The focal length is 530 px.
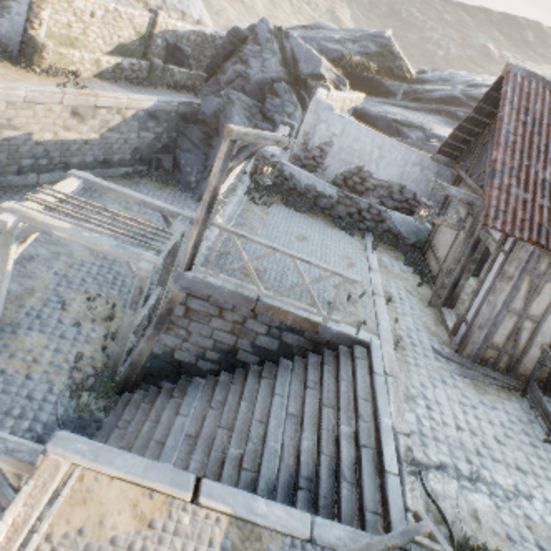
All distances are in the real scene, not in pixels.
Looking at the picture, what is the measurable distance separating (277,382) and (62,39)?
17332mm

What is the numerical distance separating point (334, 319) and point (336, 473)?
3120mm

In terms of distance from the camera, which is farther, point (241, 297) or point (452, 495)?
point (241, 297)

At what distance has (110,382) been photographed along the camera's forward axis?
11.9 metres

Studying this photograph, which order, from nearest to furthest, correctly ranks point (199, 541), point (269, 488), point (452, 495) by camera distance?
point (199, 541), point (452, 495), point (269, 488)

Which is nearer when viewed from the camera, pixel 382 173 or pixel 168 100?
pixel 382 173

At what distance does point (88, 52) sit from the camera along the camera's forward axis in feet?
71.6

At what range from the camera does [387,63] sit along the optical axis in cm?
3026

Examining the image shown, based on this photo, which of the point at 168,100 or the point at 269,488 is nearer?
the point at 269,488

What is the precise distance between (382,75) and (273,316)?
24514mm

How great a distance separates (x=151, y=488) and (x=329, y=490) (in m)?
2.70

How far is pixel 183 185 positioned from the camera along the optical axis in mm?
23428

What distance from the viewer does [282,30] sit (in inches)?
1011

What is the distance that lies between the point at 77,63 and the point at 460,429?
760 inches

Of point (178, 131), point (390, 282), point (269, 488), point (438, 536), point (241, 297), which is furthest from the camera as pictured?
point (178, 131)

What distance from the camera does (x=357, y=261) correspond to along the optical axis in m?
14.2

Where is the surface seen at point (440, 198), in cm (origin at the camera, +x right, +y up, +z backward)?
(518, 244, -1600)

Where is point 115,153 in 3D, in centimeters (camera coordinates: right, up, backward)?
(-641, 504, -2163)

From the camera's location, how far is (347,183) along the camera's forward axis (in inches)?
655

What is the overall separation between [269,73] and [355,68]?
7887 millimetres

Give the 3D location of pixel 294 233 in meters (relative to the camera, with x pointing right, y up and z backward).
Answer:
(0.56, 1.21, -14.37)

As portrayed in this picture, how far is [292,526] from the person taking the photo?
21.4 feet

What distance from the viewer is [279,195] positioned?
16.8m
